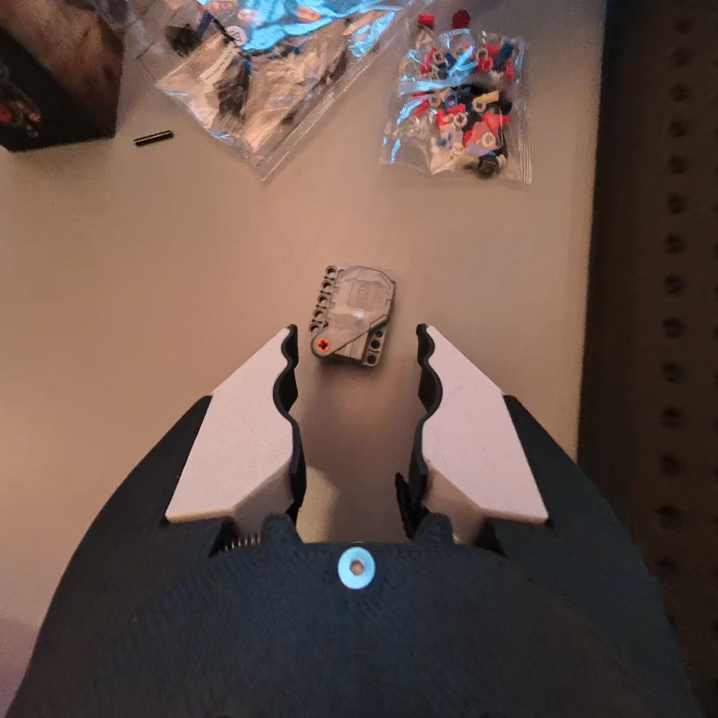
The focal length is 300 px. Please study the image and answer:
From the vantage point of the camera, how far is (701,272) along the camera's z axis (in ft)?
0.484

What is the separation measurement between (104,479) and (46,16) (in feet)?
0.791

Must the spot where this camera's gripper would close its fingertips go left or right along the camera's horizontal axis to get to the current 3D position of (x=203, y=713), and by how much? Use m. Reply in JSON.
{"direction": "left", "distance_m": 0.019}

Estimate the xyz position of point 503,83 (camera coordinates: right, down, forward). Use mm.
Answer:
(86, -165, 180)

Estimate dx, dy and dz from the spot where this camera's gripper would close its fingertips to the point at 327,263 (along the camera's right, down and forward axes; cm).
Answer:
(-1.9, -4.1, 2.6)

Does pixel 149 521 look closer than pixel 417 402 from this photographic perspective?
Yes

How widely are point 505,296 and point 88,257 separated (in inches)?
9.82

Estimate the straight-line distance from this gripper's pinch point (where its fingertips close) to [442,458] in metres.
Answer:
0.091

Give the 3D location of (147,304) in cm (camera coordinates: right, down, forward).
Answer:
(-12.5, -3.2, 17.8)

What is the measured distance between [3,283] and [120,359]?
9.1 cm

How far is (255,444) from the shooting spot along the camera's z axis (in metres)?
0.075

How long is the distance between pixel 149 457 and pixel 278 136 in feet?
0.651

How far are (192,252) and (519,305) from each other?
194 millimetres

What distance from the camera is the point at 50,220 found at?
188 millimetres

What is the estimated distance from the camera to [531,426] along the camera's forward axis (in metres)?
0.080

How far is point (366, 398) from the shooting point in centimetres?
16.7

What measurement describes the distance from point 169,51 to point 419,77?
153mm

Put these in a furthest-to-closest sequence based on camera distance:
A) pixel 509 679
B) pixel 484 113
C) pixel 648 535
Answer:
pixel 484 113 > pixel 648 535 > pixel 509 679

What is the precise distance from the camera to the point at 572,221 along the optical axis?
0.175 m

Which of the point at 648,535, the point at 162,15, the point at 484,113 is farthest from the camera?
the point at 162,15

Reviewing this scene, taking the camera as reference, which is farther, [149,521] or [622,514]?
[622,514]

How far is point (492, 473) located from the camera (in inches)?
2.69

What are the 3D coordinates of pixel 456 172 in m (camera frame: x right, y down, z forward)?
(0.058, -0.112, 0.181)

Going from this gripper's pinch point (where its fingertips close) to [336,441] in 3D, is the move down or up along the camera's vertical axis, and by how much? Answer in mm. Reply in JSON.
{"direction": "down", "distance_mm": 60}

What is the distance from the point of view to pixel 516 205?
17.7 centimetres

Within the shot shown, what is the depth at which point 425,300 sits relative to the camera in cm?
17.2
